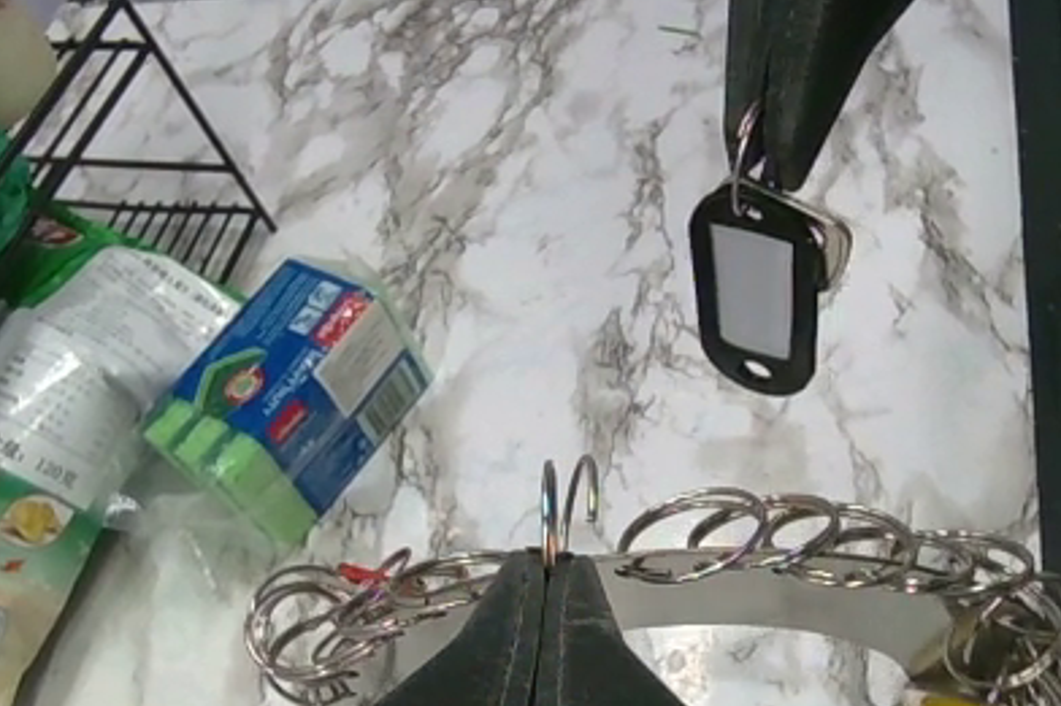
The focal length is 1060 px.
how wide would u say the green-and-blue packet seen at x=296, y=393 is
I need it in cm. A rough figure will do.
About 12 cm
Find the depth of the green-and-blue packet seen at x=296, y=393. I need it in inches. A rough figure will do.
About 19 in
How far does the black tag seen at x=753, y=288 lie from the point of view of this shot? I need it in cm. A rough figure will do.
About 18 cm
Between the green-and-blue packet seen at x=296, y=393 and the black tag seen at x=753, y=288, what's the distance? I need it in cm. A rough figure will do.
About 34 cm
